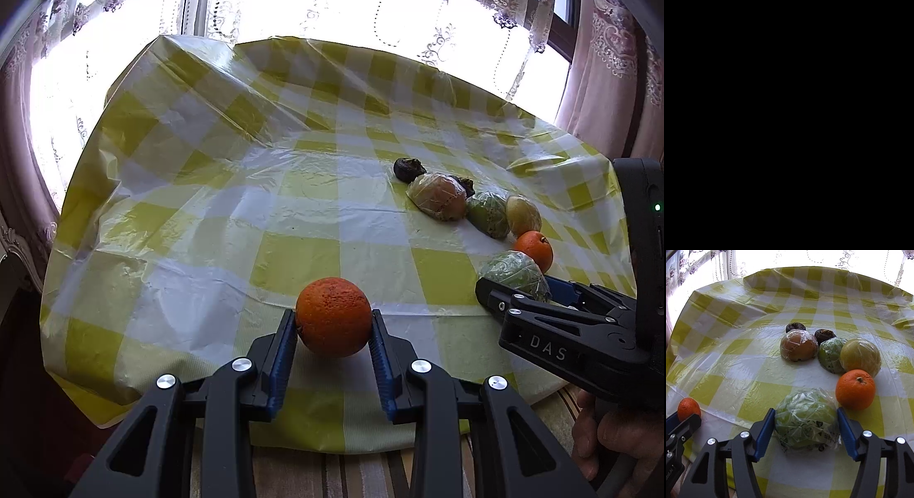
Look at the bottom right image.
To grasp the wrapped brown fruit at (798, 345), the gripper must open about 2.3 in.
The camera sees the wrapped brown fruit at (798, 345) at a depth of 6.6 in.
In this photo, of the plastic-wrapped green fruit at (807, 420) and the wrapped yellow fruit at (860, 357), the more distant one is the wrapped yellow fruit.
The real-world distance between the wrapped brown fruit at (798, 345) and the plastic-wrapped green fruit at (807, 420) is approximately 4.5 in.
